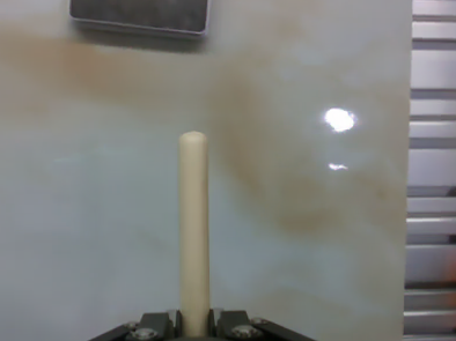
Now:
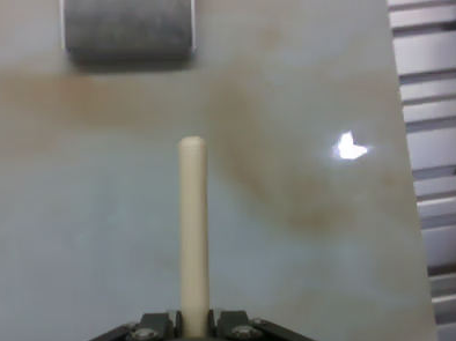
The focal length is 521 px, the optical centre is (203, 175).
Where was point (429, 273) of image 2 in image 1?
[405, 287]
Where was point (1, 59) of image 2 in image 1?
[0, 15]
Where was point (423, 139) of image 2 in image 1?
[424, 156]
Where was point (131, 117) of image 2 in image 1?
[131, 96]
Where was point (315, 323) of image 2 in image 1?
[288, 323]
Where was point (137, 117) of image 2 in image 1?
[137, 97]
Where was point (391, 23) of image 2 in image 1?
[412, 34]
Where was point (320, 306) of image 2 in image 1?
[295, 309]
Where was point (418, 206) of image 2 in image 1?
[407, 222]
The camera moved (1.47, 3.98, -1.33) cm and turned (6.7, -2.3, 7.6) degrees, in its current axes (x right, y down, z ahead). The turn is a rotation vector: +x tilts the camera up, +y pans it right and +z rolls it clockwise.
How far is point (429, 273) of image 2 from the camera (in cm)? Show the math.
In image 1: (405, 287)
Lens distortion: small
With the camera's turn undone = (405, 287) rotated by (-6.7, 2.3, -7.6) degrees = (454, 324)
Disparity in y = 324 − 273 = 51 px
Pixels from centre = 324 − 175 = 149 px
Depth = (focal length × move down − pixels from centre × move ahead) / disparity = (521 × 3.98 − 149 × (-1.33)) / 51 = (2073.58 − (-198.17)) / 51 = 2271.75 / 51 = 44.5 cm
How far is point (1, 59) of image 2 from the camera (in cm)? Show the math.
In image 1: (0, 15)
Lens distortion: small
With the camera's turn undone = (0, 15) rotated by (-6.7, 2.3, -7.6) degrees = (14, 107)
Disparity in y = 107 − 59 = 48 px
Pixels from centre = 107 − 175 = -68 px
Depth = (focal length × move down − pixels from centre × move ahead) / disparity = (521 × 3.98 − (-68) × (-1.33)) / 48 = (2073.58 − 90.44) / 48 = 1983.14 / 48 = 41.3 cm
